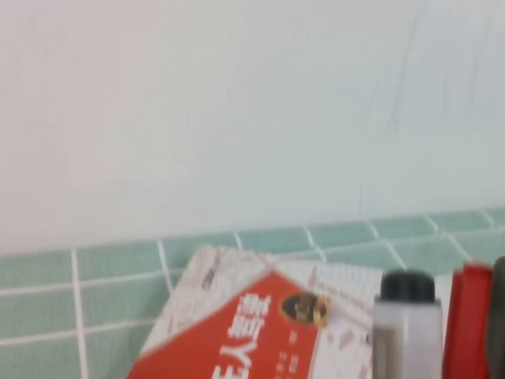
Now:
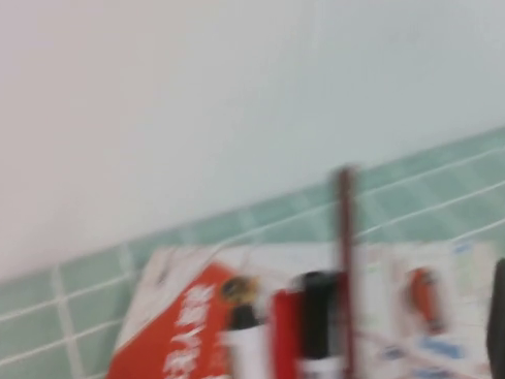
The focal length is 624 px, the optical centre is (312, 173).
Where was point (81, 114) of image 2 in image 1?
[151, 56]
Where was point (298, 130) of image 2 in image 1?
[389, 139]
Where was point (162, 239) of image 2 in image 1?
[208, 239]
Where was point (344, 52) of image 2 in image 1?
[461, 53]
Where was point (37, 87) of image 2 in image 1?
[109, 8]
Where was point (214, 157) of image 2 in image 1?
[289, 149]
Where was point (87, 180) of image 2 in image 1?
[138, 144]
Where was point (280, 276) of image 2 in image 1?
[357, 301]
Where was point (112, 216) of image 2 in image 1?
[155, 198]
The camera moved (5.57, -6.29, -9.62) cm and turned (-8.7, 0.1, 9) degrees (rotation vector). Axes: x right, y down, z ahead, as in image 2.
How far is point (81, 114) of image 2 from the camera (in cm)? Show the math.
Match in image 1: (151, 56)
Lens distortion: small
Without the rotation = (151, 56) rotated by (8.7, -0.1, -9) degrees = (119, -17)
Shift in y = -17 - 114 = -131 px
Pixels from centre = -17 - 173 = -190 px
Depth = (focal length * move down - pixels from centre * move ahead) / shift = (624 * (-6.29) - (-190) * (-9.62)) / (-131) = (-3924.96 - 1827.8) / (-131) = -5752.76 / (-131) = 43.9 cm
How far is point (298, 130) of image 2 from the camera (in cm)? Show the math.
Match in image 1: (389, 139)
Lens distortion: small
Without the rotation = (389, 139) rotated by (8.7, -0.1, -9) degrees = (376, 31)
Shift in y = 31 - 130 = -99 px
Pixels from centre = 31 - 173 = -142 px
Depth = (focal length * move down - pixels from centre * move ahead) / shift = (624 * (-6.29) - (-142) * (-9.62)) / (-99) = (-3924.96 - 1366.04) / (-99) = -5291 / (-99) = 53.4 cm
